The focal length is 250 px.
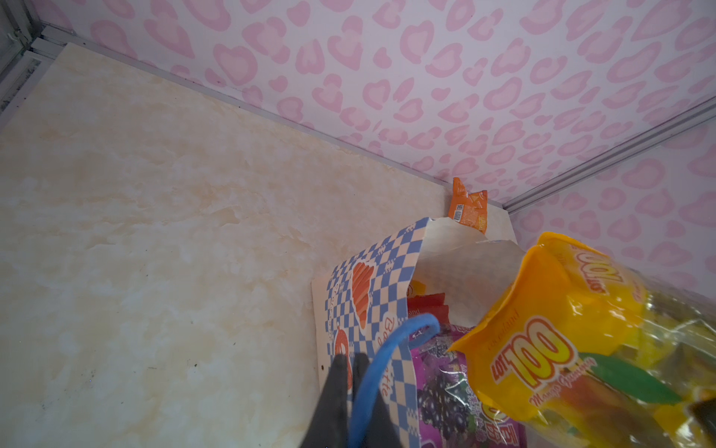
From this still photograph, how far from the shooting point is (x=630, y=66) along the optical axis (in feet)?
1.566

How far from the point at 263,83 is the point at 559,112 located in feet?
2.118

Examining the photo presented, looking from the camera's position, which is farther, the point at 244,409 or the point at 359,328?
the point at 244,409

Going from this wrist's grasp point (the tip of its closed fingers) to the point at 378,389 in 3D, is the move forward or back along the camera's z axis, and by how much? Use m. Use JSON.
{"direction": "back", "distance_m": 0.019}

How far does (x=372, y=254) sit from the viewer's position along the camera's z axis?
0.260 meters

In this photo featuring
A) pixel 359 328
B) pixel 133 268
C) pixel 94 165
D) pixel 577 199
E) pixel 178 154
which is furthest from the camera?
pixel 577 199

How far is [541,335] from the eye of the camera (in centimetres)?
16.2

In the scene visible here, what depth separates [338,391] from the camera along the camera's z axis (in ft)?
0.241

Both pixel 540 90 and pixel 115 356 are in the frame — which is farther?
pixel 540 90

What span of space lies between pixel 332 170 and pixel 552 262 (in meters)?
0.435

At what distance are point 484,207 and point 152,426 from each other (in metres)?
0.773

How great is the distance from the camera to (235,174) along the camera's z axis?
0.432 metres

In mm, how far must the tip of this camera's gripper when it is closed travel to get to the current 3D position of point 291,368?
314

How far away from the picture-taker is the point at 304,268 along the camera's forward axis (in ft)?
1.403

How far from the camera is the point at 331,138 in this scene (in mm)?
595

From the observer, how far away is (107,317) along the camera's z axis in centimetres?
29.0

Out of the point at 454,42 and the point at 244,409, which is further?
the point at 454,42

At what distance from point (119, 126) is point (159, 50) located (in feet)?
0.504

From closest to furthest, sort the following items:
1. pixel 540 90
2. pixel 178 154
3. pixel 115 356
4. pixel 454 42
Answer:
1. pixel 115 356
2. pixel 178 154
3. pixel 454 42
4. pixel 540 90

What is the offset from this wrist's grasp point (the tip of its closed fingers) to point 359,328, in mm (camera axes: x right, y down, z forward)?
(10, 35, 125)

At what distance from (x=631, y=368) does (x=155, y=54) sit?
26.48 inches

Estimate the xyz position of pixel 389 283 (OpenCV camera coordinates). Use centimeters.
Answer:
(3.3, 4.5, 20.2)

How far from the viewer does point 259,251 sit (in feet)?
1.322

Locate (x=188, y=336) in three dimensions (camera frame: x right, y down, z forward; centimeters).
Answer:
(-20.5, 13.4, 31.9)

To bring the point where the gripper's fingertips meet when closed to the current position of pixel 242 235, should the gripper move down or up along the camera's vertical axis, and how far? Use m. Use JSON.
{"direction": "up", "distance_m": 0.033}

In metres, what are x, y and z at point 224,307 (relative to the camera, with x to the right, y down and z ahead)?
(-0.174, 0.109, 0.350)

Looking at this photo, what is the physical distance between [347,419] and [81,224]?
0.411 meters
